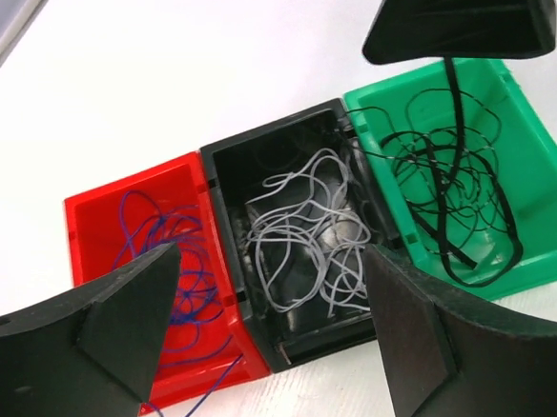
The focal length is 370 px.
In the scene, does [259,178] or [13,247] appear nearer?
[259,178]

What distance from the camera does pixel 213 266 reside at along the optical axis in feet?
0.879

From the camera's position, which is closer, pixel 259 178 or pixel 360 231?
pixel 360 231

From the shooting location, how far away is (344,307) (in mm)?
300

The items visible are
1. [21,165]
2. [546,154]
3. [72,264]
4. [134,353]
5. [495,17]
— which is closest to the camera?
[134,353]

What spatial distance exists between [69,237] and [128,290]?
0.233m

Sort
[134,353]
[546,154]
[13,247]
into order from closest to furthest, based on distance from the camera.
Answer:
[134,353]
[546,154]
[13,247]

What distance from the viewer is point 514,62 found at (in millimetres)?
351

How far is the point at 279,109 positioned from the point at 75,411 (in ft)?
1.123

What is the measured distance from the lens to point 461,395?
68 mm

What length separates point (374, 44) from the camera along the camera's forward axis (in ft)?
0.554

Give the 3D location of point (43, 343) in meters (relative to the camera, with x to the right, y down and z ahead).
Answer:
(-0.042, 0.024, 0.067)

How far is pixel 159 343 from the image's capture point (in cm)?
12.6

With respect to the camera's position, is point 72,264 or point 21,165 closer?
point 72,264

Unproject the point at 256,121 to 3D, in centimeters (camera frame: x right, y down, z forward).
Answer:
(-2.3, -9.0, 38.5)

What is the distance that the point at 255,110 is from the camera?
390 mm

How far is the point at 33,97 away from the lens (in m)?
0.457

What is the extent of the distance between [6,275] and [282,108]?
1.099 feet

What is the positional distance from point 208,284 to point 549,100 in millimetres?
352

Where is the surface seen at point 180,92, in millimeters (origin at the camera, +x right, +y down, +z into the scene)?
(-109, -129, 416)

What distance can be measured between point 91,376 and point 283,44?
39.6 cm

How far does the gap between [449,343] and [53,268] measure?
0.405 meters

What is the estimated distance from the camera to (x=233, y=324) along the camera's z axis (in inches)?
9.86
